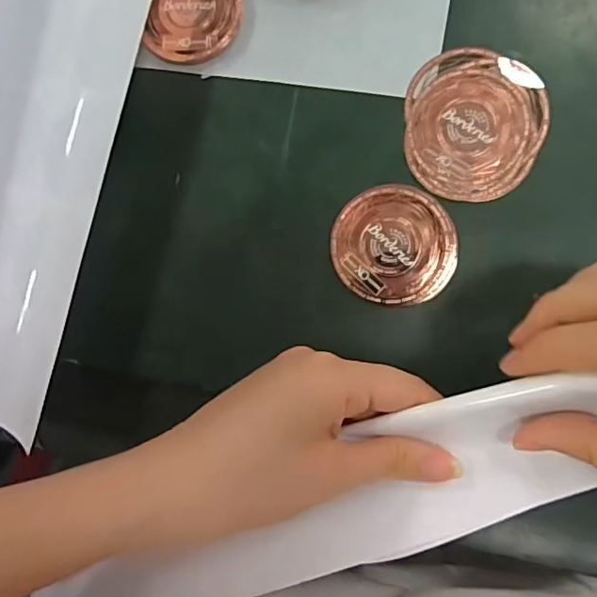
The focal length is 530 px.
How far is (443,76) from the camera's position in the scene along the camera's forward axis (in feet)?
0.92

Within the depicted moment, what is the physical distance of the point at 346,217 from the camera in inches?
11.09

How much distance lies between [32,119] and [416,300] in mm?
244

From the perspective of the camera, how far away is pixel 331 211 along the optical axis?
28.5 centimetres

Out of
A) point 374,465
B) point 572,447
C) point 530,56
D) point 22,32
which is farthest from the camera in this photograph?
point 22,32

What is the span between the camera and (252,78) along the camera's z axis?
0.29m

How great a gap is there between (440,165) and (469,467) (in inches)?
5.91

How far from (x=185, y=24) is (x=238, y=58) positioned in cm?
3.5

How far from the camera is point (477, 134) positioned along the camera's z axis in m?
0.28

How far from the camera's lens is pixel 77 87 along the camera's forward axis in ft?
1.02

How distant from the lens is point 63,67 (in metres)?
0.31

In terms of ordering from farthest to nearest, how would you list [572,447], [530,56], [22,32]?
[22,32] > [530,56] > [572,447]

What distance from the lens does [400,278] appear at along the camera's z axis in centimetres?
28.0

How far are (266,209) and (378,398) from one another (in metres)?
0.12

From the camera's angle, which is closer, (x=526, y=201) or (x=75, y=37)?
(x=526, y=201)

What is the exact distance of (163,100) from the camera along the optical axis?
0.971 ft

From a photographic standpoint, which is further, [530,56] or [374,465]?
[530,56]

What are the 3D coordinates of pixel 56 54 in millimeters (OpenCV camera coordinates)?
(-143, -144, 310)

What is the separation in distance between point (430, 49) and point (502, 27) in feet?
0.12

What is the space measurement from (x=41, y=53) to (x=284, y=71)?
0.478 feet

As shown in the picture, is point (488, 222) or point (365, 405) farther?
point (488, 222)

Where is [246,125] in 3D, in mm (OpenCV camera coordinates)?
(-29, -96, 295)

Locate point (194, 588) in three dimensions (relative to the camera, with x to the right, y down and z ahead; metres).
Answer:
(-0.053, 0.149, 0.277)
